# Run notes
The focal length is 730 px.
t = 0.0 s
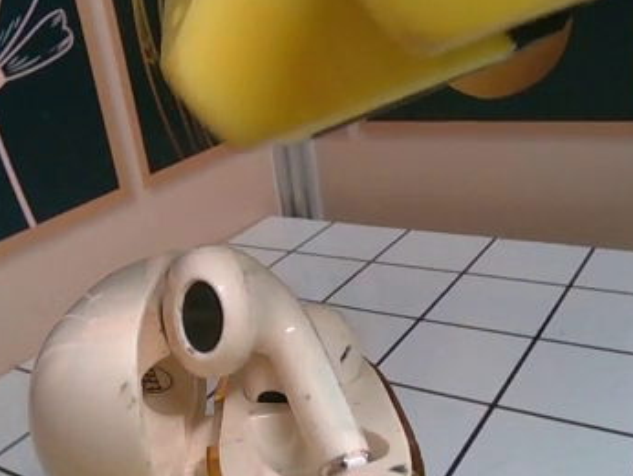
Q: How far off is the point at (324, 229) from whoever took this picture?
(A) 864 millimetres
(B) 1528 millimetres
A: (A) 864 millimetres
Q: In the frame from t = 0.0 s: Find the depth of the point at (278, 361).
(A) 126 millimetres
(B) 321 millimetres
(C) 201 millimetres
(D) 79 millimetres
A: (D) 79 millimetres
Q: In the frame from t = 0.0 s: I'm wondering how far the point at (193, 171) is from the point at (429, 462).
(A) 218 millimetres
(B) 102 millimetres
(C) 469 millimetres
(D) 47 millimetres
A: (C) 469 millimetres
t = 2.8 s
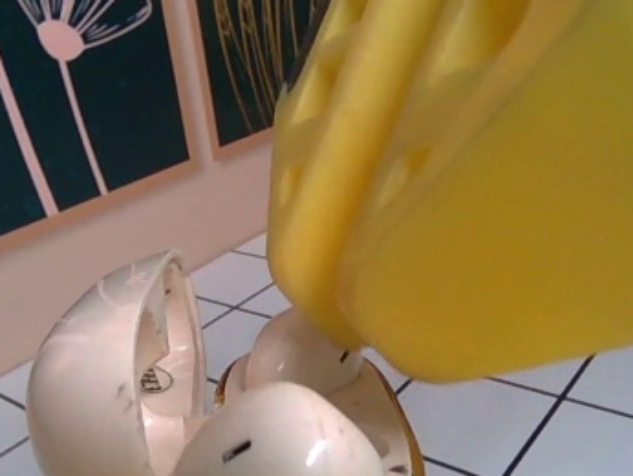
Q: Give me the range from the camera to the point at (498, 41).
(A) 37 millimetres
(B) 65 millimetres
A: (B) 65 millimetres
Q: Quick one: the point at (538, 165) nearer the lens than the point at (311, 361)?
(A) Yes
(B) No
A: (A) Yes
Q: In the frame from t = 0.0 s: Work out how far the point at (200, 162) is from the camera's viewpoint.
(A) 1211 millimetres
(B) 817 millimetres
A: (B) 817 millimetres
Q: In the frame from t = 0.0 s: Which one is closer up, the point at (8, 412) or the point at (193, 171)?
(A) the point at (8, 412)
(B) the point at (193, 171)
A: (A) the point at (8, 412)
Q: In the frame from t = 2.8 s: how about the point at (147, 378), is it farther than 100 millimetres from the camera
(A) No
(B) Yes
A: (A) No
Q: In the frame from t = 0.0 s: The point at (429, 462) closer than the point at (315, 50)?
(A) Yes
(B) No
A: (B) No
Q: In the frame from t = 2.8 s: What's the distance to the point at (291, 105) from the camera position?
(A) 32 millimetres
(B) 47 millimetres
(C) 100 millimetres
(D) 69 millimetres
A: (C) 100 millimetres
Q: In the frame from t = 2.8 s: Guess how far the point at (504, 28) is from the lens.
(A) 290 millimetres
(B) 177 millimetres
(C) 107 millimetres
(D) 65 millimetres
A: (D) 65 millimetres
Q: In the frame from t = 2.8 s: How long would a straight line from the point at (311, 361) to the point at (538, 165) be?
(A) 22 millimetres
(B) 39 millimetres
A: (B) 39 millimetres
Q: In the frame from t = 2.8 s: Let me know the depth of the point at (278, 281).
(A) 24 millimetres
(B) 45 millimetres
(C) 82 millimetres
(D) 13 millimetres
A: (C) 82 millimetres
